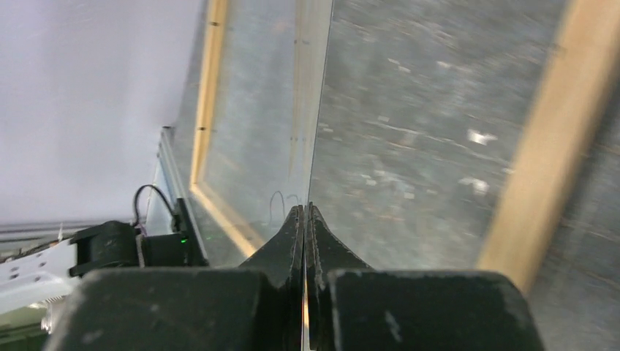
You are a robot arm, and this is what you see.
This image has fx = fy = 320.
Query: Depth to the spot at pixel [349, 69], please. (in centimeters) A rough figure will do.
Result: 23 cm
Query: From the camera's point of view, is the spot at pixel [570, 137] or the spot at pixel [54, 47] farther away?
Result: the spot at pixel [54, 47]
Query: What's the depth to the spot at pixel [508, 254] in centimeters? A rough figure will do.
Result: 13 cm
